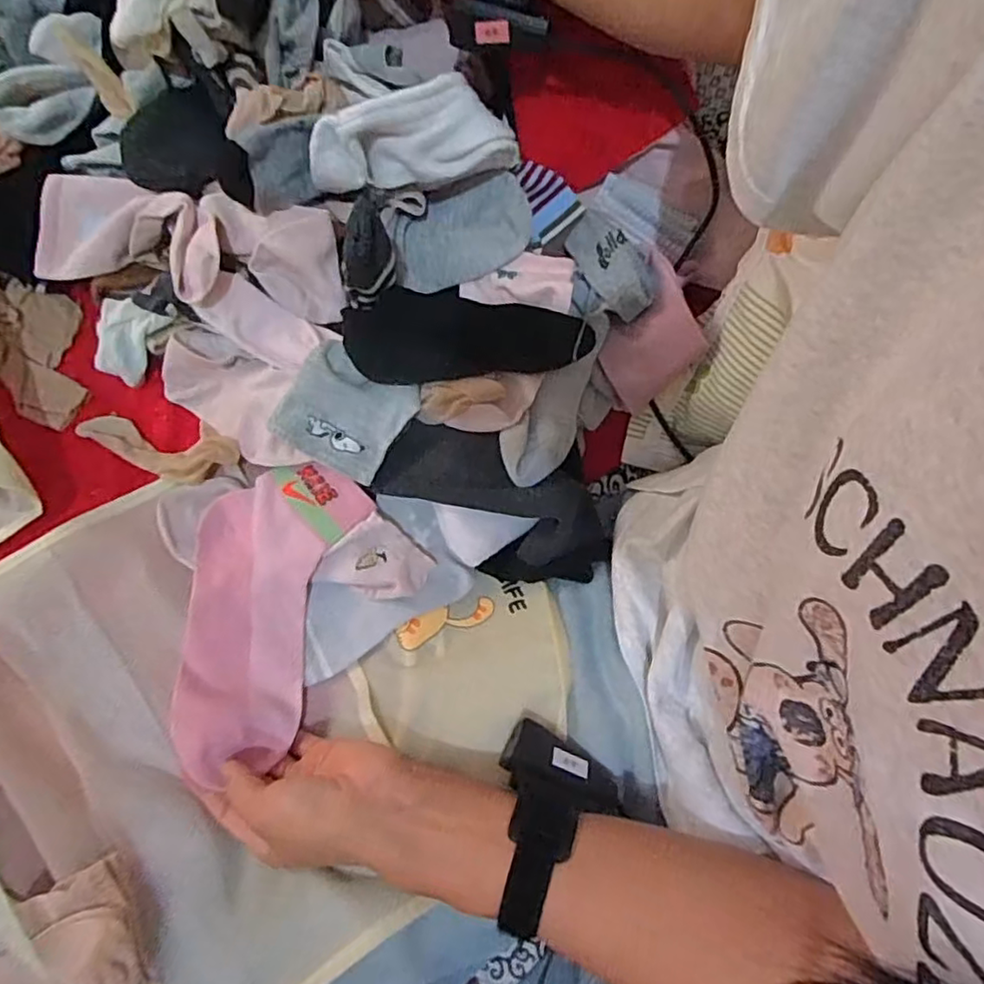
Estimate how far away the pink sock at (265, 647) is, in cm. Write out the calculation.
Edge pixels: (305, 465), (197, 786)
True size ~ 24.2 cm
Size in the image = sqrt((305 - 197)**2 + (786 - 465)**2) = 339 px
Focal length ~ 620 px
Depth = focal length * true size / size in the image = 620 * 24.2 / 339 = 44.3 cm
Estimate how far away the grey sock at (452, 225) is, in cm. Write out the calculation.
Edge pixels: (398, 263), (530, 207)
True size ~ 11.6 cm
Size in the image = sqrt((530 - 398)**2 + (263 - 207)**2) = 143 px
Depth = focal length * true size / size in the image = 620 * 11.6 / 143 = 50.3 cm
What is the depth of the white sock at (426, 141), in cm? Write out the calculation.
Edge pixels: (311, 178), (508, 124)
True size ~ 14.4 cm
Size in the image = sqrt((508 - 311)**2 + (178 - 124)**2) = 204 px
Depth = focal length * true size / size in the image = 620 * 14.4 / 204 = 43.8 cm
